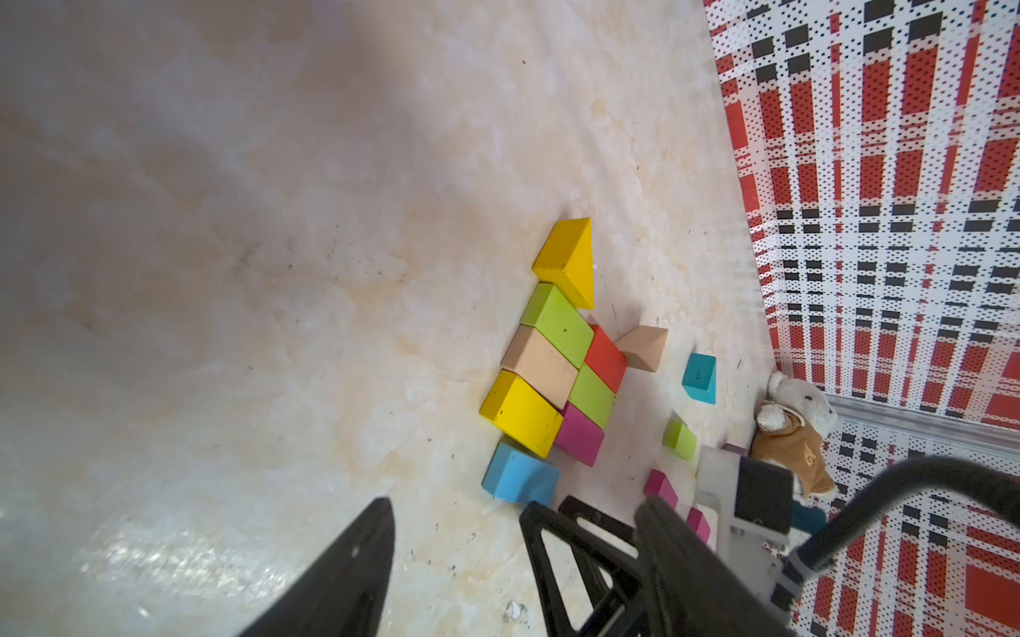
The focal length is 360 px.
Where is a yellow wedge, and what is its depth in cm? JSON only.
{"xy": [568, 264], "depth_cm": 22.2}
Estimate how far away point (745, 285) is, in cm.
57.6
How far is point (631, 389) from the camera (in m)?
0.349
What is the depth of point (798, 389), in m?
0.728
